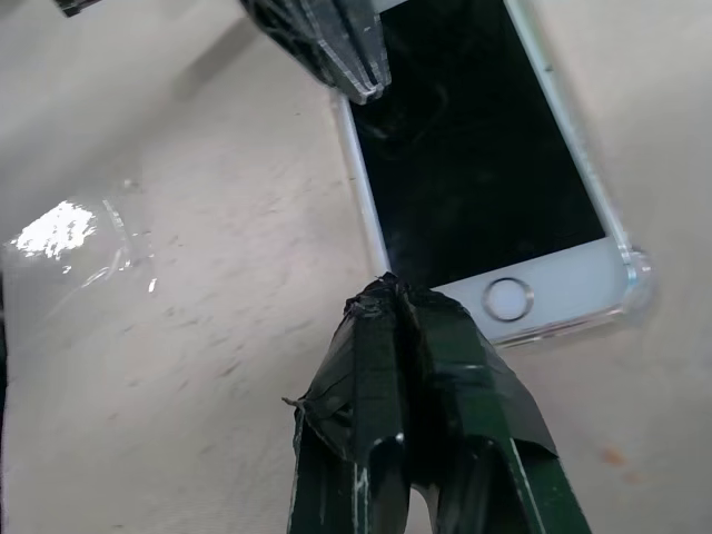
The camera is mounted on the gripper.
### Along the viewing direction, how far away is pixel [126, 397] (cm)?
13.5 cm

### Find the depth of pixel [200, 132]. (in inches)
6.1 in

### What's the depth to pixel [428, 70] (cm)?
12.6 cm

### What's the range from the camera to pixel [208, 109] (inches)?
6.1 in

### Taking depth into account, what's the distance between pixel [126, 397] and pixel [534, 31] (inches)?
6.4 in

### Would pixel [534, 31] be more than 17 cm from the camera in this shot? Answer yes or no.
no

